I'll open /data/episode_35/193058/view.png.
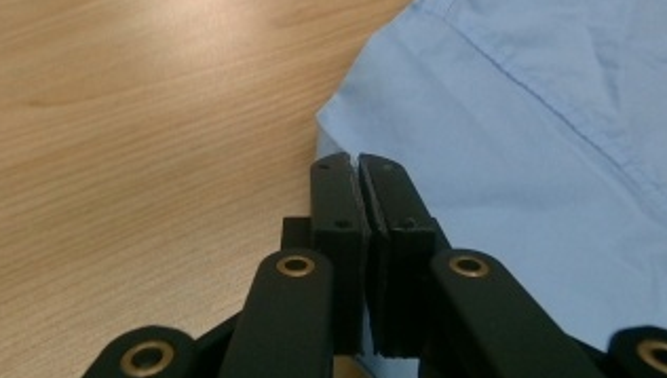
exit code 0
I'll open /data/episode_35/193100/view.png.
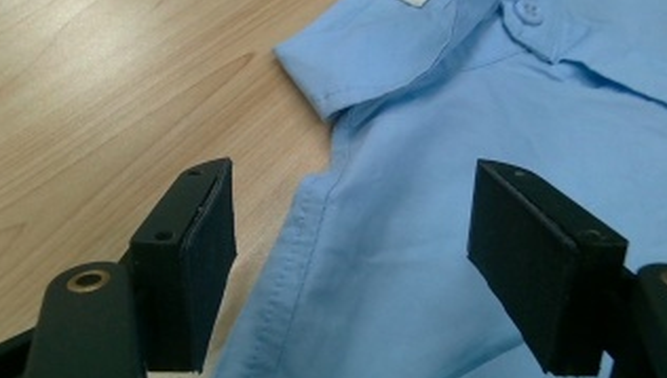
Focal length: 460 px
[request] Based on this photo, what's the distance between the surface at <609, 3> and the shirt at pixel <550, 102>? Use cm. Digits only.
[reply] 6.1
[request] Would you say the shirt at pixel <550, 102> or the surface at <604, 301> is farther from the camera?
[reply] shirt at pixel <550, 102>
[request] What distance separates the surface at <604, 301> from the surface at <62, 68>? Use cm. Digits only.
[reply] 17.1
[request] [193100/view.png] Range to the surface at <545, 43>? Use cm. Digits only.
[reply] 16.4
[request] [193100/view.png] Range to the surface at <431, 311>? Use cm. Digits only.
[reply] 11.7
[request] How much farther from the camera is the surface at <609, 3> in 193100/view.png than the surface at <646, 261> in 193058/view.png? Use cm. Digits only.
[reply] 5.3
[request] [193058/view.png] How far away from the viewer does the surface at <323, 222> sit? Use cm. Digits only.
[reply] 8.2
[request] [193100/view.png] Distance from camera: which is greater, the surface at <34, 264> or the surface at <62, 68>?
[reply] surface at <62, 68>
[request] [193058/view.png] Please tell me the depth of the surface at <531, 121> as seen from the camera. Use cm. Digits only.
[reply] 16.4
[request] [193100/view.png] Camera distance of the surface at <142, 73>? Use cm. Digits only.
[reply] 15.6
